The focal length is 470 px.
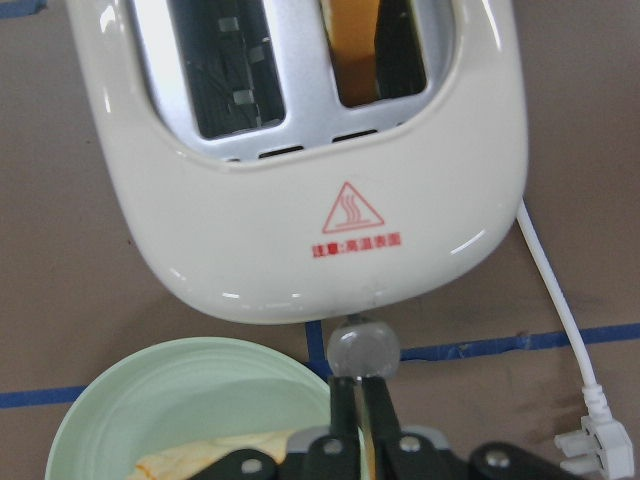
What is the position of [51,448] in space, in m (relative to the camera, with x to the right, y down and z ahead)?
(-0.160, 0.123, 0.274)

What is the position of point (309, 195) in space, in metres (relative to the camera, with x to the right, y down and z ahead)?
(-0.003, -0.012, 0.128)

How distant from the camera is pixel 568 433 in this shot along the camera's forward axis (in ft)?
0.94

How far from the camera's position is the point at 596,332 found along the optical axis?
0.947ft

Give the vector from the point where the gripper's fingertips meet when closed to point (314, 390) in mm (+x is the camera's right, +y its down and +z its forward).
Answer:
(-16, 33, 120)

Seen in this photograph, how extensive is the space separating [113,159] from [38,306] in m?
0.21

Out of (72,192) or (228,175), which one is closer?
(228,175)

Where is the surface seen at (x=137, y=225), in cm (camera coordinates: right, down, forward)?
(-5.3, -0.4, 13.3)

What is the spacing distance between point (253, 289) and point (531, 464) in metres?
0.08

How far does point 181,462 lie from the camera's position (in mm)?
263

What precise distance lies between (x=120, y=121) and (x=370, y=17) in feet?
0.24

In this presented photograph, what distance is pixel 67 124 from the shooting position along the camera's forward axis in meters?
0.29

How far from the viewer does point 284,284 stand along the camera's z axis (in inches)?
5.15

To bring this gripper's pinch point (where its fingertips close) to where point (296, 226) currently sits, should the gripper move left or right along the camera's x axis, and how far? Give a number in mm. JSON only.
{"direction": "left", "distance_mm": 19}

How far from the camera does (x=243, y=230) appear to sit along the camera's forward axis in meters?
0.13

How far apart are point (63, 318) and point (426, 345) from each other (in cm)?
23.0

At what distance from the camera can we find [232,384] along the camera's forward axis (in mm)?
288

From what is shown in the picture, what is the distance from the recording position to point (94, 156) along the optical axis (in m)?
0.29

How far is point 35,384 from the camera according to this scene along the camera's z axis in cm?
29.6

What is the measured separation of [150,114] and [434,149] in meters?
0.08

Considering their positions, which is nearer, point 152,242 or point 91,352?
point 152,242

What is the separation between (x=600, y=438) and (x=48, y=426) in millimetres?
339

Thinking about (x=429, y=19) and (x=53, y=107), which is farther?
(x=53, y=107)

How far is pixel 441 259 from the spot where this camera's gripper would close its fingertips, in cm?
6.4

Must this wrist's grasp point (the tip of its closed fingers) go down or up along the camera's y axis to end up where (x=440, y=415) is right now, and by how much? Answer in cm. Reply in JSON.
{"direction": "down", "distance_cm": 5.3}
